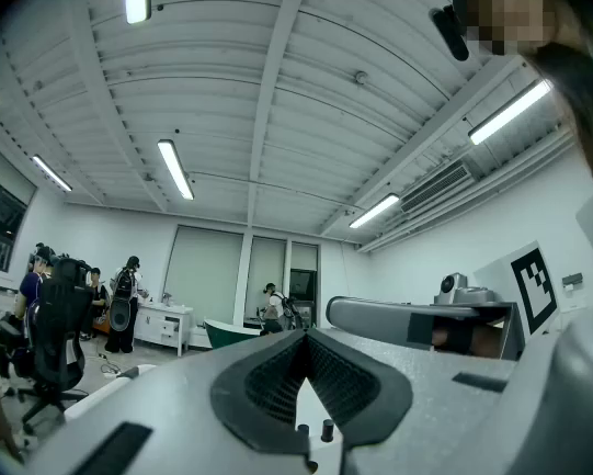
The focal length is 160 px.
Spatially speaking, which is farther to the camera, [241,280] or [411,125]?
[241,280]

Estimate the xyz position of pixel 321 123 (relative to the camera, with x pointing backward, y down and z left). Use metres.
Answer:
(-1.666, -1.283, -0.273)

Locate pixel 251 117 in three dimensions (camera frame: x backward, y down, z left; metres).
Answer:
(-1.634, -1.347, 0.505)

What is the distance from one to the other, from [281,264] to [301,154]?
2.522 metres

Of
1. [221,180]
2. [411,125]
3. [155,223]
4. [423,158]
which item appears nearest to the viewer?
[411,125]

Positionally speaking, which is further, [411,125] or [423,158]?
[423,158]

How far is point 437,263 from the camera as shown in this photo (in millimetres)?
2586

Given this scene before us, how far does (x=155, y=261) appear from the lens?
118.21 inches

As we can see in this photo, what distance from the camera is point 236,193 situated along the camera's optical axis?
2.984 meters

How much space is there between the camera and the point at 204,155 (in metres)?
2.110

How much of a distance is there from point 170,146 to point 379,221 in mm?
3936

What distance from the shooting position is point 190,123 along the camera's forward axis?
1.613 m

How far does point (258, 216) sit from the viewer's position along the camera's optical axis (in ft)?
12.221

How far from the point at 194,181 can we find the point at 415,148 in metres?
3.338

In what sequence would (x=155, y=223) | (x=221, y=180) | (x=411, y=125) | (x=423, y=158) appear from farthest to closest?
1. (x=155, y=223)
2. (x=221, y=180)
3. (x=423, y=158)
4. (x=411, y=125)

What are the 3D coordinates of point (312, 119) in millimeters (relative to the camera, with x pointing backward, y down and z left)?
(-1625, -1306, -172)

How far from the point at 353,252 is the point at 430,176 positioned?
2801 mm

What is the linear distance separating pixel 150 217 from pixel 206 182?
2038mm

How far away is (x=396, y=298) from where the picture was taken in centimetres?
334.6

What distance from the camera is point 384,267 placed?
3929 millimetres

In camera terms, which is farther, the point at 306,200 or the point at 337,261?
the point at 337,261

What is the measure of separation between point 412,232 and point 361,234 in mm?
1323

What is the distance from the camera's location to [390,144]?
1787 millimetres
